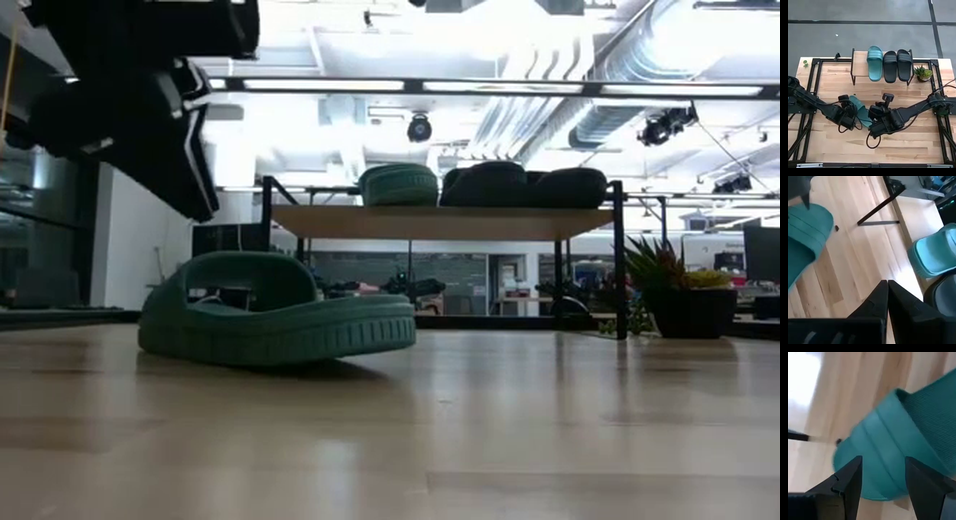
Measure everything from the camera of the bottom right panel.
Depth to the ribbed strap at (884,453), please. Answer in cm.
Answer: 14.0
